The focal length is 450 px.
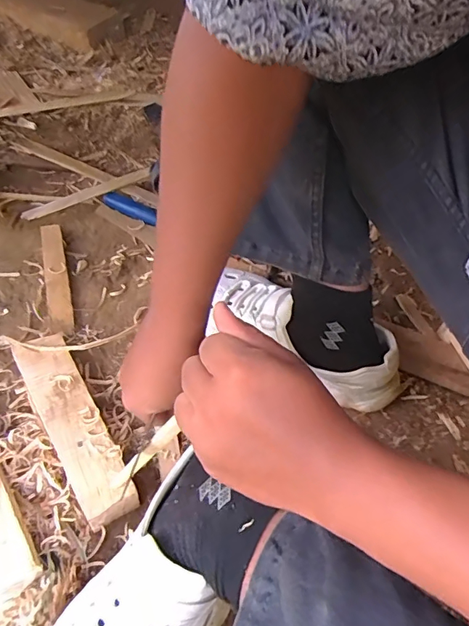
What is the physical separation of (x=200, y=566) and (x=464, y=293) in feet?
0.934

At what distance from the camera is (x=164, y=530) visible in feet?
1.126

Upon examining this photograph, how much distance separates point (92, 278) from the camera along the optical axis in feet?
2.113

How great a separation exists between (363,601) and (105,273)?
521mm

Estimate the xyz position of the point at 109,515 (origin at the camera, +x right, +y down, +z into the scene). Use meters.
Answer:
(-0.122, 0.199, 0.444)

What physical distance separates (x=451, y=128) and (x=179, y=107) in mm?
200

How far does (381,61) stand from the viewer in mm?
250

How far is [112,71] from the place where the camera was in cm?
95.7

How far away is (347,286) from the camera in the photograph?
1.525 feet

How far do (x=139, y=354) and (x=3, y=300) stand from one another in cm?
35.3

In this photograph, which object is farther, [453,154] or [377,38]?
[453,154]

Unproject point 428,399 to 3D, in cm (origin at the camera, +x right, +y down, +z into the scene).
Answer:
(23.6, 10.6, 55.1)

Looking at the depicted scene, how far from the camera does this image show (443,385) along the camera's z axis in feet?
1.849

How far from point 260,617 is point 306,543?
51mm

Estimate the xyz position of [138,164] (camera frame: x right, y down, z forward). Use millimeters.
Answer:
(-169, -261, 797)

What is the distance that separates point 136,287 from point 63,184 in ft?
0.878

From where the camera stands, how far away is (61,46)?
0.998m

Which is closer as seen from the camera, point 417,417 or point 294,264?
point 294,264

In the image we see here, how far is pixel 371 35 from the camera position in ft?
0.789

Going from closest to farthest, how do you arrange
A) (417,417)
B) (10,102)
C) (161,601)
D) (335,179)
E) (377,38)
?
(377,38) < (161,601) < (335,179) < (417,417) < (10,102)

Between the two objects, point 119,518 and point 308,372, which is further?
point 119,518

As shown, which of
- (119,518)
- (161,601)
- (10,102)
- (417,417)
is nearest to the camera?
(161,601)

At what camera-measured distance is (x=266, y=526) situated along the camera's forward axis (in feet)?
1.039
